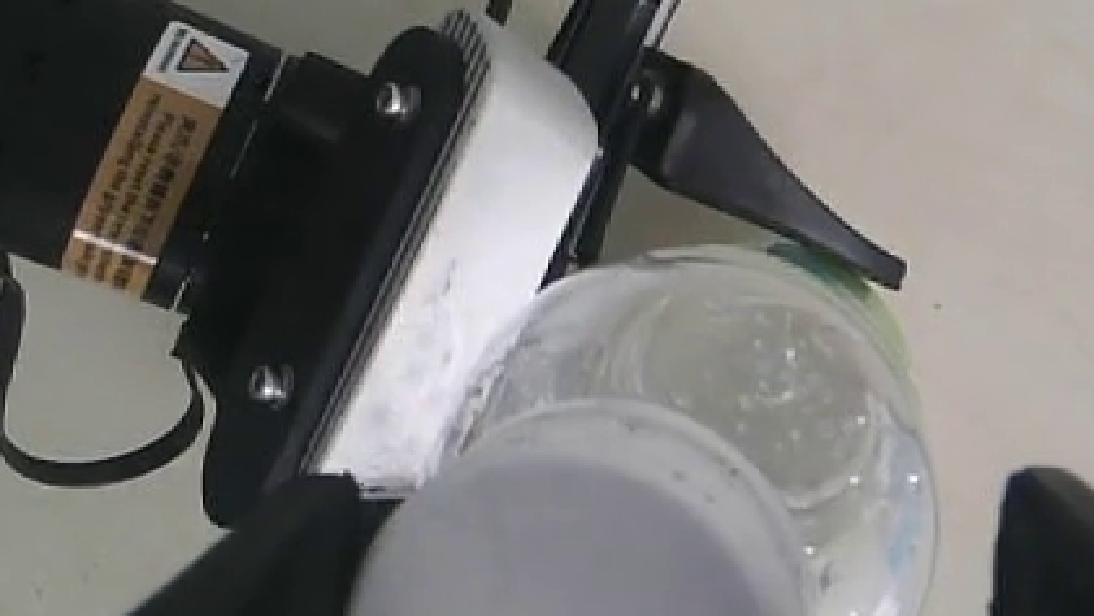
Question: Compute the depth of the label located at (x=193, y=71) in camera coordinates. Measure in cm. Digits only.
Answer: 24.1

